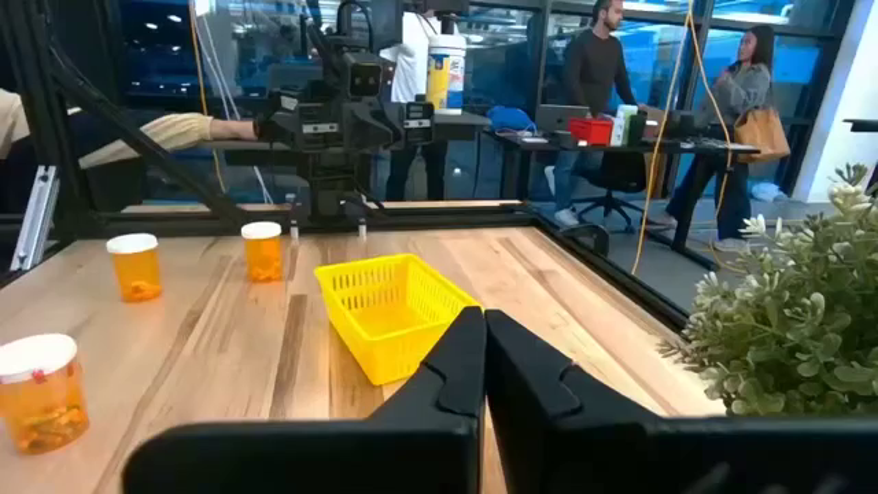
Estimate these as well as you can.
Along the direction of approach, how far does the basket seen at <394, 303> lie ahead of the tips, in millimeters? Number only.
350
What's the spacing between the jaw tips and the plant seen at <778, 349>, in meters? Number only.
0.136
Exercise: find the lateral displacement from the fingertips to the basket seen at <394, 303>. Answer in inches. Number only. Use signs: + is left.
+2.8
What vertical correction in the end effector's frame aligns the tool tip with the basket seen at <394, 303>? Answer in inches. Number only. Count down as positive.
+7.0
